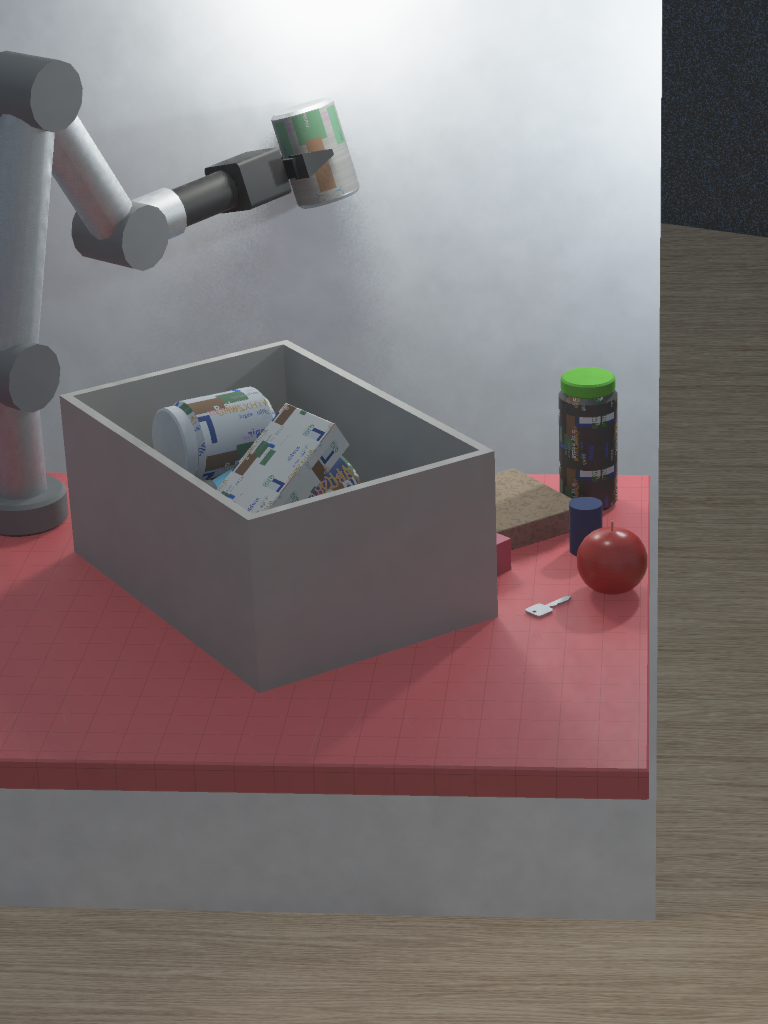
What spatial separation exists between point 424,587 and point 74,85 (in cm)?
62.4

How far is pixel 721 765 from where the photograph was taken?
143.48 inches

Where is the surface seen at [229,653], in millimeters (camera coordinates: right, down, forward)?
(-141, 129, 2296)

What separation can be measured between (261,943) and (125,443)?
108.6 cm

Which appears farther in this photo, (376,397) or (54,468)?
(54,468)

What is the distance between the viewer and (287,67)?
2.87m

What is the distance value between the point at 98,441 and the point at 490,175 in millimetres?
688

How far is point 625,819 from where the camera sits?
3.22 m

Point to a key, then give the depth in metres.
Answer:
[545,609], 2.389 metres

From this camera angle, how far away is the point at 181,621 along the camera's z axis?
237.1cm

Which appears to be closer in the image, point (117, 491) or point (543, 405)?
point (117, 491)

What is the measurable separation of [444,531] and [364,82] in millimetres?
753

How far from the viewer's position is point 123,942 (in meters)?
3.28

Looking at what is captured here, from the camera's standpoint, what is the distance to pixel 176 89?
2.89m

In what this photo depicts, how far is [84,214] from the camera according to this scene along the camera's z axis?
2.64 metres

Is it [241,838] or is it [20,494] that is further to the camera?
[241,838]

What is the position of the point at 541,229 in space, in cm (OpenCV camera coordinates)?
(18.2, -32.7, 291.8)

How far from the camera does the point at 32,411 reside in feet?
8.38
